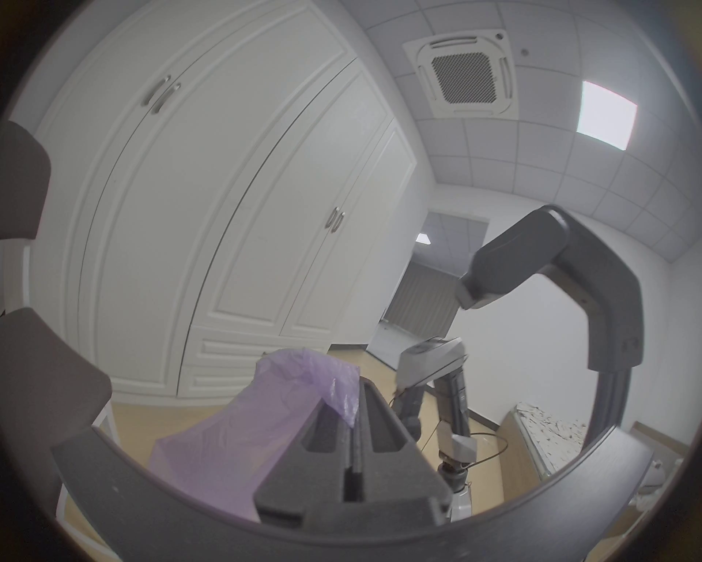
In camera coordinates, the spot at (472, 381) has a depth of 181 cm.
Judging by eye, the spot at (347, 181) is 81 cm from the camera.
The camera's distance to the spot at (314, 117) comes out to 58 cm.
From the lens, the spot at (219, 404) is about 70 cm away.
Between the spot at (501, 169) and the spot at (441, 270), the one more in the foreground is the spot at (501, 169).
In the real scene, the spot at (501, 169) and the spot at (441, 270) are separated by 410 cm, point to point.
